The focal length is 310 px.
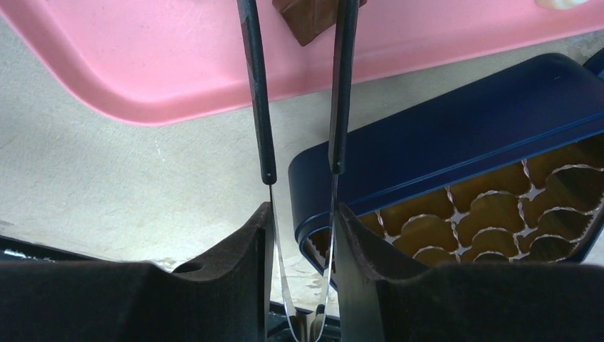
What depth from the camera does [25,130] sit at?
0.17m

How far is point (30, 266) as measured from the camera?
0.113 ft

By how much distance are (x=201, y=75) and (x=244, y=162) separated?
6.5cm

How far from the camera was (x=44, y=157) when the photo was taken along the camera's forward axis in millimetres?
181

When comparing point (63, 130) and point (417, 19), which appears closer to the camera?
point (417, 19)

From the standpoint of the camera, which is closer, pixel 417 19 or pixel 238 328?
pixel 238 328

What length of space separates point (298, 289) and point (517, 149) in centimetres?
28.1

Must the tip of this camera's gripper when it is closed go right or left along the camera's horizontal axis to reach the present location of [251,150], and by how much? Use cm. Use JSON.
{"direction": "left", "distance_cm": 3.5}

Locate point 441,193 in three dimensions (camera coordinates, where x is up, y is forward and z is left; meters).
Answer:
(-0.010, 0.184, -0.080)

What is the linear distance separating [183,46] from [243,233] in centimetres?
9.6

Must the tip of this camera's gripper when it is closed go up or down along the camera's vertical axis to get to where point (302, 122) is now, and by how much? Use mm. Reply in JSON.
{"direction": "up", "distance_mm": 47}

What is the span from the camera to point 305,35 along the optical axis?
131 mm

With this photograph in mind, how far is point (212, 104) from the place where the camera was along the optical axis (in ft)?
0.51

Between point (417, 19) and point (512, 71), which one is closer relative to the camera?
point (417, 19)

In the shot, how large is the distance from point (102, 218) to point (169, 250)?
0.06 m

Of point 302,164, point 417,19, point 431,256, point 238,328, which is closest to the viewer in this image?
point 238,328

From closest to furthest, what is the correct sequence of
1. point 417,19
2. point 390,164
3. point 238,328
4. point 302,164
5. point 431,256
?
point 238,328
point 417,19
point 390,164
point 302,164
point 431,256

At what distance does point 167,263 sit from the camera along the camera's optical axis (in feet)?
0.93

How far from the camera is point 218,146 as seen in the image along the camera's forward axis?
19.1 centimetres

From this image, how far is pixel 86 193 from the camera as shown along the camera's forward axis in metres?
0.21

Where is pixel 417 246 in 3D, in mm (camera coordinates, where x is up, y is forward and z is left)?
(-51, 224, -79)

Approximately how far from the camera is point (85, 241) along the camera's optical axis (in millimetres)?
244

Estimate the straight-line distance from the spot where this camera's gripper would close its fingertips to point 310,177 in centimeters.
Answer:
3.9

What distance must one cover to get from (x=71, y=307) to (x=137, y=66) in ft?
0.47

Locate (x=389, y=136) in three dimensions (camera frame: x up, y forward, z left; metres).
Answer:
(0.023, 0.180, -0.047)

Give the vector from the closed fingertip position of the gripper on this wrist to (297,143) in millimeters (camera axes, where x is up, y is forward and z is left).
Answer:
(36, 48, 5)
